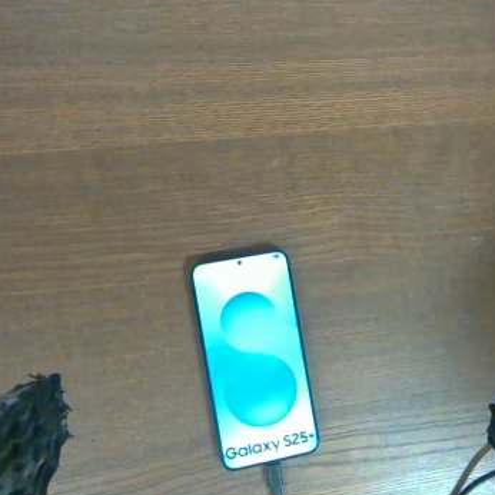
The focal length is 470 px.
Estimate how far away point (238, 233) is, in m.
0.364
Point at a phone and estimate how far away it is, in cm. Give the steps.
Pixel: (243, 282)
Opposite edges: (237, 257), (272, 461)
Size in pixels = √((272 − 237)² + (461 − 257)²) = 207 px
True size ≈ 15.6 cm
Distance = focal length × true size / size in pixels = 470 × 15.6 / 207 = 35.4 cm
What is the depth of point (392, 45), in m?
0.395
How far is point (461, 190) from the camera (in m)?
0.396
